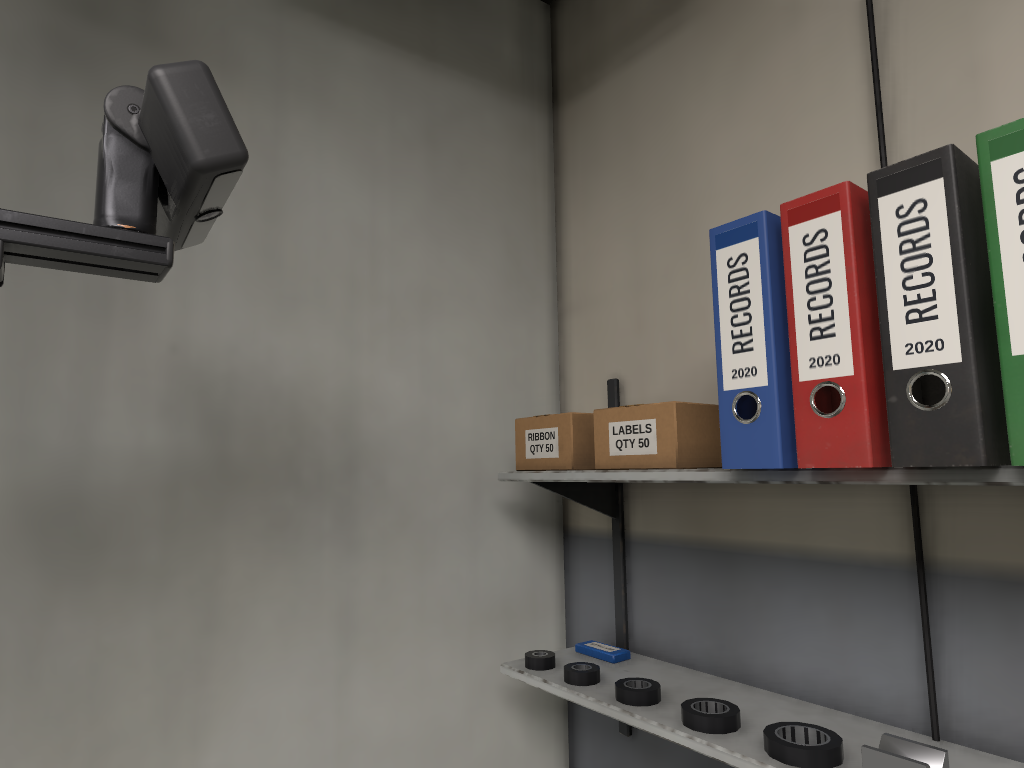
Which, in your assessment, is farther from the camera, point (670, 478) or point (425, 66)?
point (425, 66)

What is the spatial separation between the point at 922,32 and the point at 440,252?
29.64 inches

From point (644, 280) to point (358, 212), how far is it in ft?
1.623

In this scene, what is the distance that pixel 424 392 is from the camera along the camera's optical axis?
44.65 inches

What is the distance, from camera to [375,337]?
1091 mm

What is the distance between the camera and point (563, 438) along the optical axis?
3.245 ft

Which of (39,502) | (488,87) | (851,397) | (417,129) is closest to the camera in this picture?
(851,397)

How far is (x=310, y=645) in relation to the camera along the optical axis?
97.5 centimetres

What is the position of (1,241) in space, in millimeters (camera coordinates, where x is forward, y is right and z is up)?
(468, -357, 100)

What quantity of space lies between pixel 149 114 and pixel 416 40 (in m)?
0.826

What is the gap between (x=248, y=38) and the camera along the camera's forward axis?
1.021m

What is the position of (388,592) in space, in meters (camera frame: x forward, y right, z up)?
(1.056, -0.195, -0.329)

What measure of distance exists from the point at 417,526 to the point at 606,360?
44.5cm

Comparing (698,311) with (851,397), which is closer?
(851,397)

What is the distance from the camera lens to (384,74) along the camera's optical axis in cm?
115.7

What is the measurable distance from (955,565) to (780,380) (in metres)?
0.323

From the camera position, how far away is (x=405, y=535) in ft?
3.556

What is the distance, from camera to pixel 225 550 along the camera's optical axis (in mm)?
921

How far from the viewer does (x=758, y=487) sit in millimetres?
954

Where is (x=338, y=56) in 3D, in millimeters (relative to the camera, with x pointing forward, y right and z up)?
(1108, -287, 542)

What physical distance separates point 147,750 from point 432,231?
0.865m

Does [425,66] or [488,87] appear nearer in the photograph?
[425,66]

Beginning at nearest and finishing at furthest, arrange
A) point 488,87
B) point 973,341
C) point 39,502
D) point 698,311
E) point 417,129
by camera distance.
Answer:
1. point 973,341
2. point 39,502
3. point 698,311
4. point 417,129
5. point 488,87
